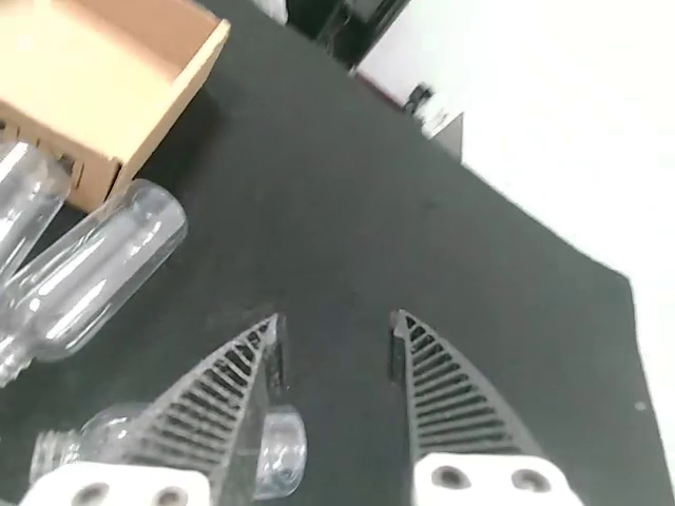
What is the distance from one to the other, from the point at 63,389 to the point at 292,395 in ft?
0.388

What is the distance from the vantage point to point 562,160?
95.3 cm

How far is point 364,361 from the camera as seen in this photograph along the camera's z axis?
12.57 inches

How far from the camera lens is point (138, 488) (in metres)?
0.073

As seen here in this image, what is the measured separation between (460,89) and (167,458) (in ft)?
5.095

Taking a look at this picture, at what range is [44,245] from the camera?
246mm

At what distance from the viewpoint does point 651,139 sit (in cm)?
79.0

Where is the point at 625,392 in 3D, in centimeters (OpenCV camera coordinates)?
(29.4, 14.5, 47.8)

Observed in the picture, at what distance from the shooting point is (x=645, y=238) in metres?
0.738

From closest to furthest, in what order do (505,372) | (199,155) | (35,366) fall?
(35,366) → (199,155) → (505,372)

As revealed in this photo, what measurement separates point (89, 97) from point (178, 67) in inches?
3.17

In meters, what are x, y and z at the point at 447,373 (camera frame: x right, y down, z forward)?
(0.024, 0.027, 0.101)

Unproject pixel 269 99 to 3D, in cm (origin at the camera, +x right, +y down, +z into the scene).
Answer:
(-5.3, -12.5, 40.4)

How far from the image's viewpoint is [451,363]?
4.09 inches

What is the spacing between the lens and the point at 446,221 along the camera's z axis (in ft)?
1.497

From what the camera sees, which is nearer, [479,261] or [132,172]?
[132,172]

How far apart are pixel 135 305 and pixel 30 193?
7.4 centimetres

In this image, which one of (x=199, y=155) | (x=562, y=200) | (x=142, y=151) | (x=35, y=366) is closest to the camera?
(x=35, y=366)

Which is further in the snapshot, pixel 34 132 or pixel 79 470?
pixel 34 132

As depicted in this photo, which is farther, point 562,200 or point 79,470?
point 562,200

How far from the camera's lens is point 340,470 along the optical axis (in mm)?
272

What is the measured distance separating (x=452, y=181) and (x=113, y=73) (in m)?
0.329

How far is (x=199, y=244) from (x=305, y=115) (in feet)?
0.587
